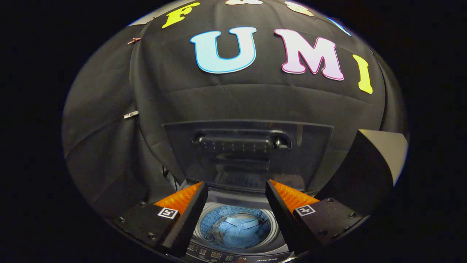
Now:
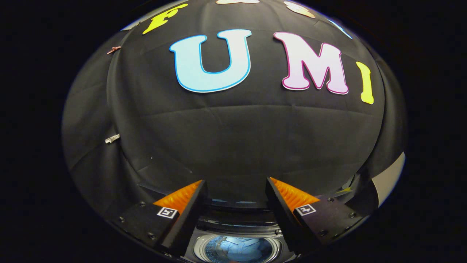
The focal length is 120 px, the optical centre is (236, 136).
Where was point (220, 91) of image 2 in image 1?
[232, 72]
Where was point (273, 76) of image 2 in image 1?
[274, 62]
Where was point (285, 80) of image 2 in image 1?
[284, 65]
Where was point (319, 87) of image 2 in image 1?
[314, 72]
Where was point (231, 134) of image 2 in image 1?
[239, 108]
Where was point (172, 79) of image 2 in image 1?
[193, 63]
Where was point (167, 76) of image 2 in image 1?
[188, 61]
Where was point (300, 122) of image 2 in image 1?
[298, 100]
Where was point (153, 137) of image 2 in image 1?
[171, 112]
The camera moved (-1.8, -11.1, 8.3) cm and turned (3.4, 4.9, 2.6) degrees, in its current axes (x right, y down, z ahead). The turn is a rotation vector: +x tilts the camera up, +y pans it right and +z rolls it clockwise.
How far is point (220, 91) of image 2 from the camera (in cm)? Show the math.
Match in image 1: (232, 72)
Lens distortion: too large to triangulate
Depth ≈ 40.1 cm
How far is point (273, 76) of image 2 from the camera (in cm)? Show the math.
Match in image 1: (274, 62)
Lens distortion: too large to triangulate
Depth ≈ 36.9 cm
